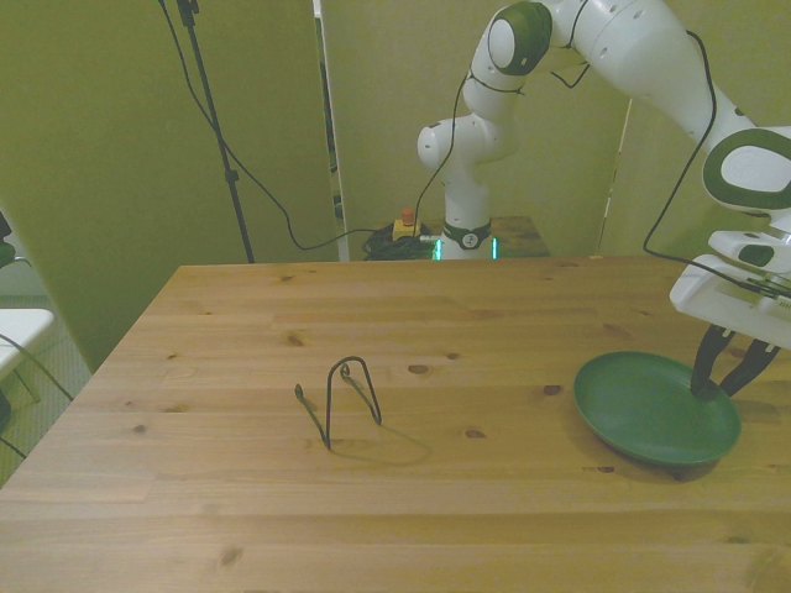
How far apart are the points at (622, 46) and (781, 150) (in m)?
0.23
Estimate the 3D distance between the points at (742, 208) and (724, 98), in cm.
18.9
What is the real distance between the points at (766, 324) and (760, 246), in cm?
10.3
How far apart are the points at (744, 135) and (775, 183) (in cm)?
6.6
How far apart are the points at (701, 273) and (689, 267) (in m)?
0.03
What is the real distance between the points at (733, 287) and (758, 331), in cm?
6.4
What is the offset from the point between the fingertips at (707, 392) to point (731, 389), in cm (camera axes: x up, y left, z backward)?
0.6, -2.0, 1.5
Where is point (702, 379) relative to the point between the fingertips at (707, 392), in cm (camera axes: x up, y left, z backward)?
1.9, 1.6, 1.5
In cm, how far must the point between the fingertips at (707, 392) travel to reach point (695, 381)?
3.0
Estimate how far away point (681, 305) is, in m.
0.57
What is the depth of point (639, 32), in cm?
60.0
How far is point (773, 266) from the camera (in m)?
0.52
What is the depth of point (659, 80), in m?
0.63
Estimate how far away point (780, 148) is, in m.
0.51
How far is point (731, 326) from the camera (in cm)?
57.1
